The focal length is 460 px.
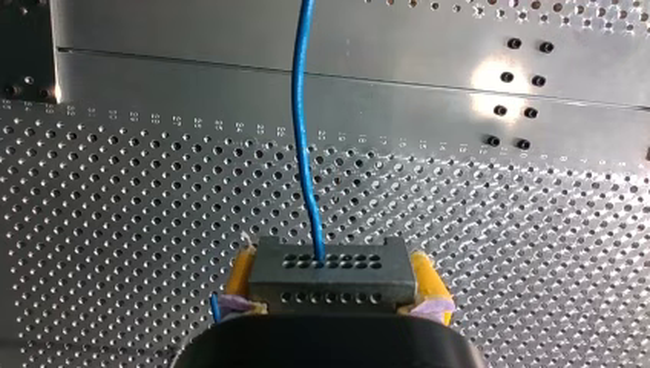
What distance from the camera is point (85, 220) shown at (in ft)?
1.552

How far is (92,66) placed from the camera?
0.427 meters

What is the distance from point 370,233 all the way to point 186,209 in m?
0.191

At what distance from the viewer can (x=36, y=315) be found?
0.507m

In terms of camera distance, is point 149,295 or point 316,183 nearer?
point 316,183

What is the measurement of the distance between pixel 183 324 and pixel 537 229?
39.4cm

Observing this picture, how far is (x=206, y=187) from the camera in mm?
464

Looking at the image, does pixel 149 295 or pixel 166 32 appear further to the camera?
pixel 149 295

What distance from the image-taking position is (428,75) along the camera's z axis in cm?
43.1

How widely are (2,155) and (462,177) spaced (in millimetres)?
453

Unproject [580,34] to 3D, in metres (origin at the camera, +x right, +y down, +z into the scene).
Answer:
(0.230, -0.148, 0.421)

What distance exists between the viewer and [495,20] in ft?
1.367

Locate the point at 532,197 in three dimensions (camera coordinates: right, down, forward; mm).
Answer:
(209, 0, 471)

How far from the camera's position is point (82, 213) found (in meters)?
0.471

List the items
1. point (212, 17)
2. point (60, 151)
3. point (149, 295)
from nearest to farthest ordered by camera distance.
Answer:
1. point (212, 17)
2. point (60, 151)
3. point (149, 295)

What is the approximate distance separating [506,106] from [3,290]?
1.820 feet

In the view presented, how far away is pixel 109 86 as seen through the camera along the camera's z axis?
17.03 inches

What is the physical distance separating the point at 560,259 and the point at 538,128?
0.147 metres

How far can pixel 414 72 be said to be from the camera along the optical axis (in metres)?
0.430

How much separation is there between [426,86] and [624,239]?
0.268 meters

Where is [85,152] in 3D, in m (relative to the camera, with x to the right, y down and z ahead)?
(-0.235, -0.043, 0.451)

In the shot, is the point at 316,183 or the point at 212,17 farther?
the point at 316,183

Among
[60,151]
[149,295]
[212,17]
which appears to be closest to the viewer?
[212,17]
